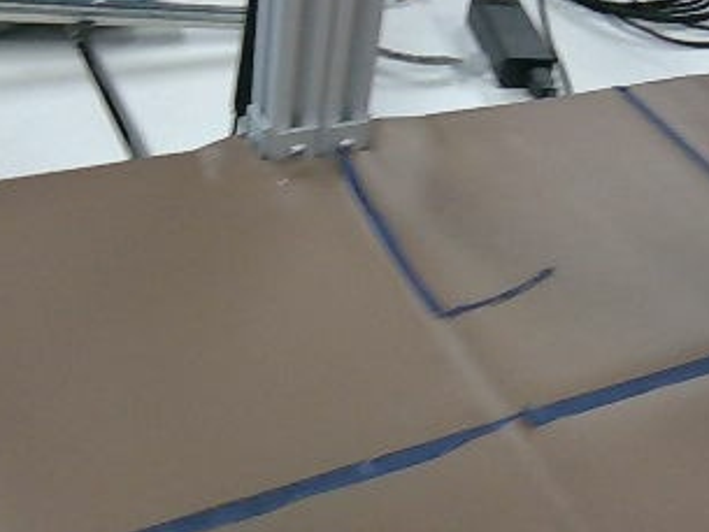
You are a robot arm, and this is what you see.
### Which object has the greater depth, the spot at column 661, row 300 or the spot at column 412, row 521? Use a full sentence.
Seen from the camera, of the spot at column 661, row 300 and the spot at column 412, row 521 the further one is the spot at column 661, row 300.

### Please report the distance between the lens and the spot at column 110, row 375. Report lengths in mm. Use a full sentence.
In this image, the depth of the spot at column 110, row 375 is roughly 498 millimetres.

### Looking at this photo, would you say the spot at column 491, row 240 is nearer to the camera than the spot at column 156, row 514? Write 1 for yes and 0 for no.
0

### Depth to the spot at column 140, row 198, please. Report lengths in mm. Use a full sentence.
The picture puts the spot at column 140, row 198 at a depth of 587 millimetres.

